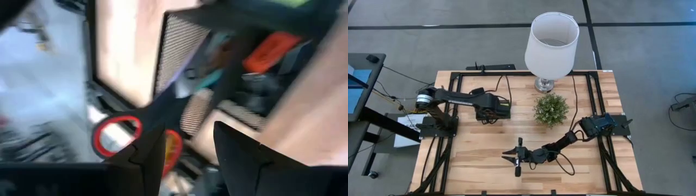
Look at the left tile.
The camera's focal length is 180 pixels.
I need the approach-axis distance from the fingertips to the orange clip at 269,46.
Ignoring sideways offset, the orange clip at 269,46 is ahead of the fingertips along the gripper's axis by 8.1 centimeters.
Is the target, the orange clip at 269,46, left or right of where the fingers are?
Relative to the gripper, the orange clip at 269,46 is on the right.
